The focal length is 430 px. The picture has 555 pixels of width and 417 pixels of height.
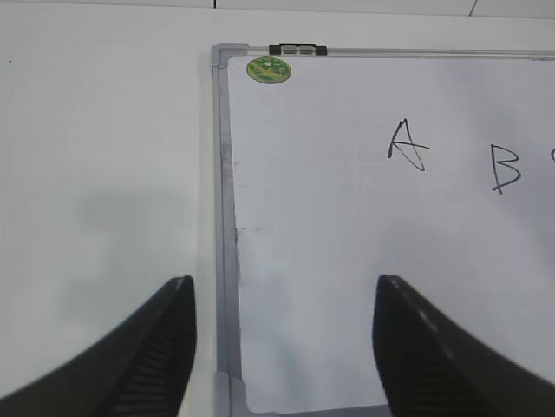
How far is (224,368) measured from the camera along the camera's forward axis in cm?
29.3

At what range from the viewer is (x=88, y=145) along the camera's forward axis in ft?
1.36

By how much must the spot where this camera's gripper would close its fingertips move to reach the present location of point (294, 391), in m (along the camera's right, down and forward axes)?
(0.009, 0.100, 0.167)

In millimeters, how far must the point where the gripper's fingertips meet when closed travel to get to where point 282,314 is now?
208

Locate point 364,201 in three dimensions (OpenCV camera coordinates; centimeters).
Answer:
(8.1, 0.7, 39.5)

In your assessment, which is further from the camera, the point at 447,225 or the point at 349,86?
the point at 349,86

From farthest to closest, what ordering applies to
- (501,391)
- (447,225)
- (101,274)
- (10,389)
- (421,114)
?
(421,114) > (447,225) > (101,274) > (10,389) > (501,391)

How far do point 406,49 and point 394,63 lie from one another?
45mm

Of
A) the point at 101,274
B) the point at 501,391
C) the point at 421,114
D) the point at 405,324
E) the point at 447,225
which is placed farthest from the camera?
the point at 421,114

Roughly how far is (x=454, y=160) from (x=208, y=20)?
36.5cm

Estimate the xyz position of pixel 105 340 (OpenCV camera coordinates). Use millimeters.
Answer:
(-34, 29, 84)

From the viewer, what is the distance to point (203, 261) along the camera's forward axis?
345mm

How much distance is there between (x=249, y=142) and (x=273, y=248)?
0.413ft

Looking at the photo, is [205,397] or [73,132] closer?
[205,397]

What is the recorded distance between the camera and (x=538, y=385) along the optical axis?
69mm

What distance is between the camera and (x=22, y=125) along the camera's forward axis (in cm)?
42.4

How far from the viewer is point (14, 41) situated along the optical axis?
0.51 metres

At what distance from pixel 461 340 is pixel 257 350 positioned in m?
0.24

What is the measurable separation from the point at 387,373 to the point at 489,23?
0.67m

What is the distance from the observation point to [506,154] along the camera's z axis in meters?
0.45

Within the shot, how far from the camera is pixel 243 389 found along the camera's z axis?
0.29m

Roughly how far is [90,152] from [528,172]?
0.43 m

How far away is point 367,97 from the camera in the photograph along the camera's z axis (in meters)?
0.49

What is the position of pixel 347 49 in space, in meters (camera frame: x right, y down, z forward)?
(0.090, -0.186, 0.552)

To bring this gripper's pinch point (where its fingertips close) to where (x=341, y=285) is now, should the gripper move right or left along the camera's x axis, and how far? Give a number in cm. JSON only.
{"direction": "right", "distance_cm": 4.8}

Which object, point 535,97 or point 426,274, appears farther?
point 535,97

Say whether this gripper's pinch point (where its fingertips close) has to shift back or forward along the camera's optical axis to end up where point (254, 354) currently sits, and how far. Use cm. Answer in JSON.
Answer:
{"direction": "forward", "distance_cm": 18.0}
